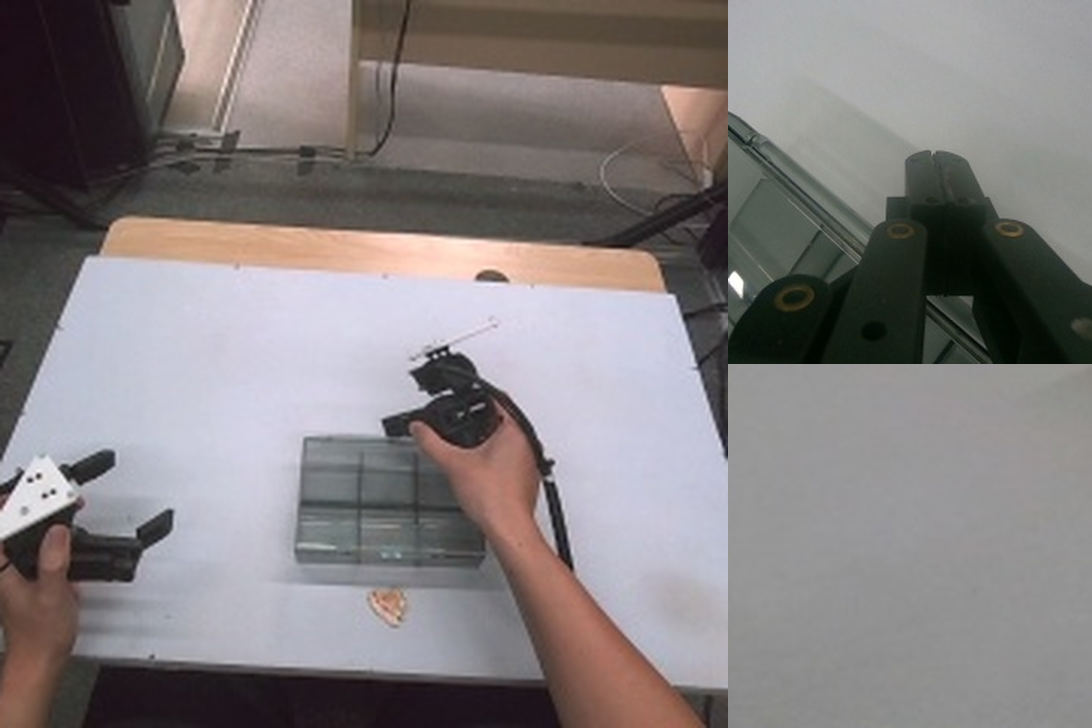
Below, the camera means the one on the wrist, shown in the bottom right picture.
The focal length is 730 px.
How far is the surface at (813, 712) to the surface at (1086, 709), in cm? 5.8
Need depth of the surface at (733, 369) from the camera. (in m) 0.262
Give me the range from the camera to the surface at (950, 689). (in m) 0.157
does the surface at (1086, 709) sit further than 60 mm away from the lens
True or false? True
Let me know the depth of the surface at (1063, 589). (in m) 0.183
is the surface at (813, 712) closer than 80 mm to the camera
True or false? False
